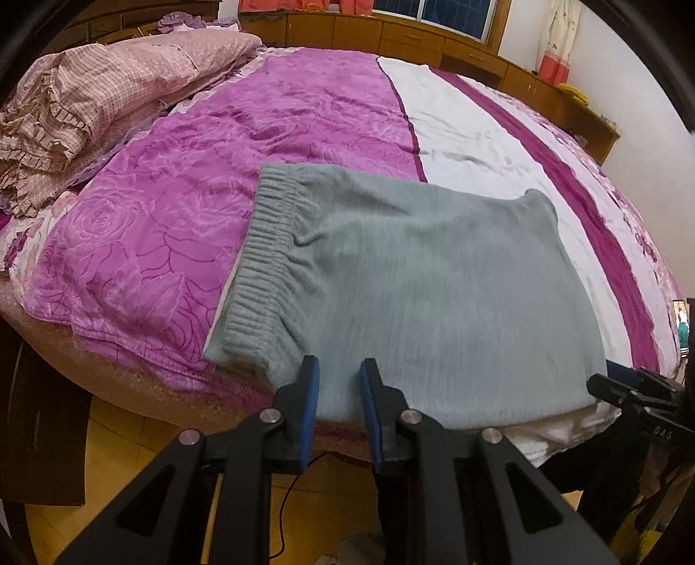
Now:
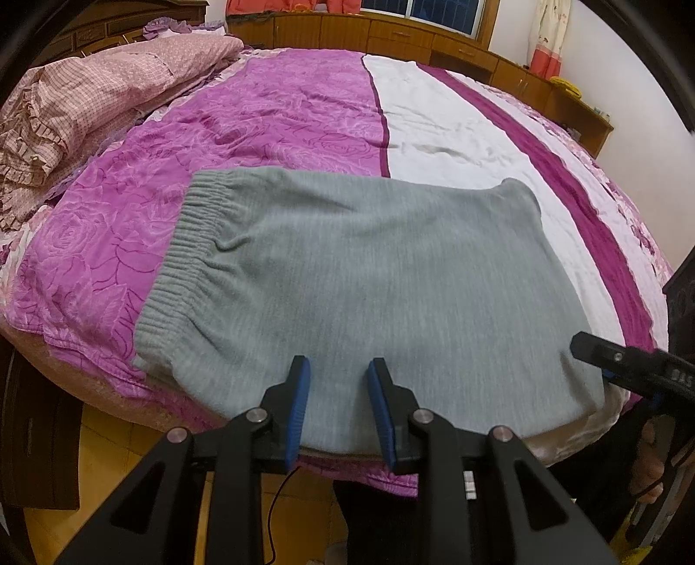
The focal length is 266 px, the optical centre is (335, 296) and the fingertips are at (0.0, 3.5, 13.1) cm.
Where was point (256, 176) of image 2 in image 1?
[324, 175]
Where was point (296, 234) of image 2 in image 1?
[365, 231]
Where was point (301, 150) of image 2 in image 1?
[345, 151]
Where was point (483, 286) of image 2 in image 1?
[515, 286]
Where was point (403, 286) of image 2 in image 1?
[456, 282]
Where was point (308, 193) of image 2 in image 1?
[369, 194]
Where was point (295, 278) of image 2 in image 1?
[368, 273]
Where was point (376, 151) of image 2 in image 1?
[410, 156]
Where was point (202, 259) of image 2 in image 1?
[284, 253]
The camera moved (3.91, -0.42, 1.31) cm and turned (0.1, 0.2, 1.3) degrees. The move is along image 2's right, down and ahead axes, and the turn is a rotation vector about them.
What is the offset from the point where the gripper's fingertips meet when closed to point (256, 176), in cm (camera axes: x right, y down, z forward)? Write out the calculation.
Match in image 1: (324, 175)
Lens distortion: too large to triangulate
Depth ~ 15.1 cm
Right of the camera ~ -5.0 cm
Down from the camera ~ -7.6 cm
From the fingertips = (right, down, depth) - fingertips = (-5.0, -7.6, 15.1) - (0.0, 3.5, 13.1) = (-5.0, -11.1, 2.0) cm
Is that point where the fingertips would close? no
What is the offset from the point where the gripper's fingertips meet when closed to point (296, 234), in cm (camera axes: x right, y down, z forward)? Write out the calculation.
Match in image 1: (365, 231)
Lens distortion: small
Without the rotation = (365, 231) rotated by (-0.1, -0.2, -1.3) degrees = (363, 231)
Disparity in x = 363 - 296 = 67 px
Pixels from centre = 363 - 335 = 28 px
Depth = (focal length * move right - pixels from centre * move ahead) / disparity = (266 * 3.91 - 28 * 1.31) / 67 = (1040.06 - 36.68) / 67 = 1003.38 / 67 = 15.0 cm
Right of the camera = (x - centre x) * depth / focal length = (296 - 335) * 15.0 / 266 = -2.2 cm
Down from the camera = (y - centre y) * depth / focal length = (234 - 296) * 15.0 / 266 = -3.5 cm
From the fingertips = (right, down, depth) - fingertips = (-2.2, -3.5, 15.0) - (0.0, 3.5, 13.1) = (-2.2, -7.0, 1.9) cm
Is that point where the fingertips would close? no
